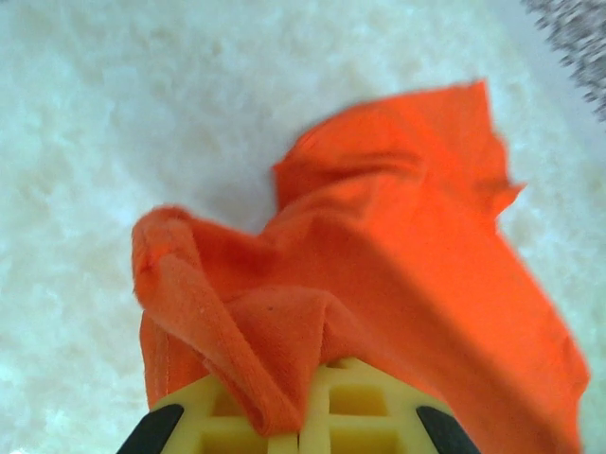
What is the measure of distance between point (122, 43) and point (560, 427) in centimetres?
59.3

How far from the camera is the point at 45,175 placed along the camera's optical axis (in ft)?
0.85

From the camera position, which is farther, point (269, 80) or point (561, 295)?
point (561, 295)

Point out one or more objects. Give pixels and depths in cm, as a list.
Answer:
- cloth (379,274): 34.8 cm

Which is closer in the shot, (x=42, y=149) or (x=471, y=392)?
(x=42, y=149)

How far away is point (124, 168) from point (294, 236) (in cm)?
14.1

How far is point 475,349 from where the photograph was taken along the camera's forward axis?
1.267 ft

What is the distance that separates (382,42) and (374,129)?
112 mm

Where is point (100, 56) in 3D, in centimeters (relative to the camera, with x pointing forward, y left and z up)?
(28.6, 15.2, 13.5)

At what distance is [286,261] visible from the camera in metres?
0.30

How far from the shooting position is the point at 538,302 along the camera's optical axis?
442mm

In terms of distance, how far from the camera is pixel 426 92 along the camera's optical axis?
423mm

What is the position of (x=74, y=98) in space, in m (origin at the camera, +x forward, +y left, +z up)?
(0.274, 0.165, 0.098)

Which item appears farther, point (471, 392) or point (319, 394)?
point (471, 392)

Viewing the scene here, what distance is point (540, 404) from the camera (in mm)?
414

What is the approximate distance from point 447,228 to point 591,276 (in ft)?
0.89

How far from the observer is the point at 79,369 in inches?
9.89

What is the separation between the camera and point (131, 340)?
0.875ft
